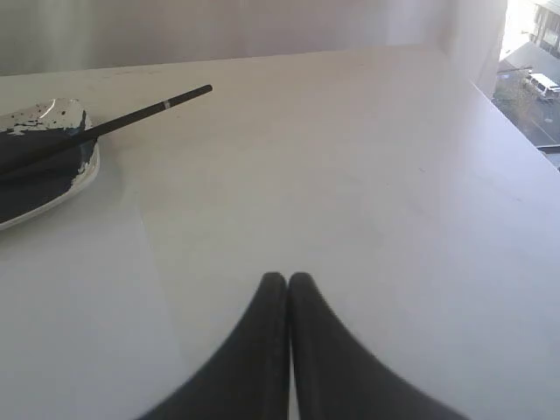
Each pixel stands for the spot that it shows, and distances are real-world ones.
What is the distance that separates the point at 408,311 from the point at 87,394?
20.9cm

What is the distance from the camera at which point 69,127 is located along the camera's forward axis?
20.45 inches

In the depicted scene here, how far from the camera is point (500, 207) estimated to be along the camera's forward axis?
14.59 inches

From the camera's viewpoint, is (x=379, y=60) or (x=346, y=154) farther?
(x=379, y=60)

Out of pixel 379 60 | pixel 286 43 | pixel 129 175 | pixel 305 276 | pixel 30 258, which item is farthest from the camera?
pixel 286 43

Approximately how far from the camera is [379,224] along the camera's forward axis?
0.36 metres

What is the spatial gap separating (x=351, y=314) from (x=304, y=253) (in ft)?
0.22

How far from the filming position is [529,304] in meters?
0.29

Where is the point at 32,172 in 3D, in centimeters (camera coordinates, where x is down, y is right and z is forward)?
(-1.9, -25.6, 45.3)

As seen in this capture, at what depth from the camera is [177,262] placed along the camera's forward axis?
343 millimetres

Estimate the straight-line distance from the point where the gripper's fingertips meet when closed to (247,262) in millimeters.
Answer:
221

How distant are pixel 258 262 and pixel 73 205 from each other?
199 millimetres

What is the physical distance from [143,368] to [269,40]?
2.041 feet

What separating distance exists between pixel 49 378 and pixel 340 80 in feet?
1.58

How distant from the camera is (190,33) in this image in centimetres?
75.5

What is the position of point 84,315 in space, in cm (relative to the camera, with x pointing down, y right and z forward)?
(8.8, -13.8, 30.8)

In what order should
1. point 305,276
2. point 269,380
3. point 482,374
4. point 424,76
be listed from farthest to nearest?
1. point 424,76
2. point 305,276
3. point 482,374
4. point 269,380

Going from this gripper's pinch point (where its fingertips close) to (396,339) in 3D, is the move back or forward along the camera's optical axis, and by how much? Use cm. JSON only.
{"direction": "forward", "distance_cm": 15.7}

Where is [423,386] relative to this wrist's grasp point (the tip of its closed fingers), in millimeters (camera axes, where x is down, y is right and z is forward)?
(80, 82, 132)

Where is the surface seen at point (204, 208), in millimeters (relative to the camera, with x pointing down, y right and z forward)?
(16, -69, 396)

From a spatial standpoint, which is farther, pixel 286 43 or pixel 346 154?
pixel 286 43

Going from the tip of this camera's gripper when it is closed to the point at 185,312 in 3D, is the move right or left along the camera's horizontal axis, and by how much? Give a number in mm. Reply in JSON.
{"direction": "left", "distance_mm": 68}

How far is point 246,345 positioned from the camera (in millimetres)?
83

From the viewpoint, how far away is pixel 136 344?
0.29 metres

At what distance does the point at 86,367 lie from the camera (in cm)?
27.6

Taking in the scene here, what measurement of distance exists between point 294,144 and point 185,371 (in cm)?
27.3
